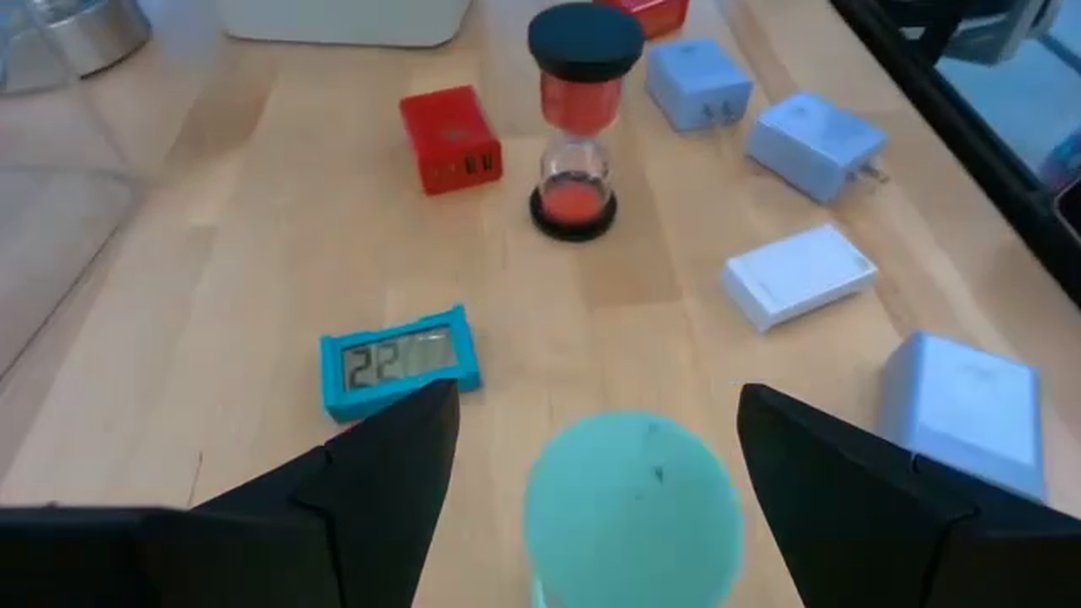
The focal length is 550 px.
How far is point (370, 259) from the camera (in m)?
0.28
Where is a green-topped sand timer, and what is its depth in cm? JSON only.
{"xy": [630, 490], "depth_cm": 11.0}
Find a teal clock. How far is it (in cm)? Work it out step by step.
Pixel: (401, 362)
Opposite edges: (321, 383), (475, 346)
Apparent size = √((475 - 321)² + (383 - 346)²) = 158 px
Real size ≈ 6.3 cm
Depth = focal length × real size / apparent size = 550 × 6.3 / 158 = 21.9 cm
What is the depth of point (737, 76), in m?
0.32
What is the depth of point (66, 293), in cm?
26.4
